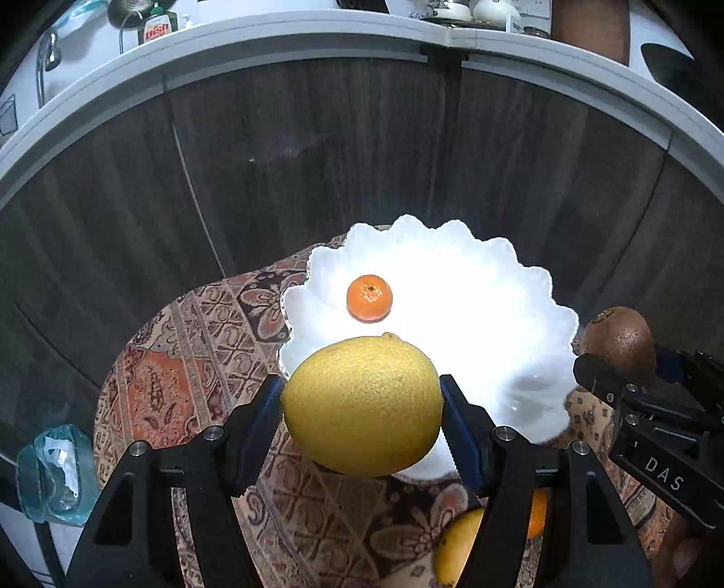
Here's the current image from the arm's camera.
To grasp the bright orange mandarin at [368, 295], what opening width is needed?
about 4.6cm
Let me know the depth of the lemon at [363, 403].
about 8.3cm
what is distance of the bright orange mandarin at [368, 295] to the camera
about 27.2cm
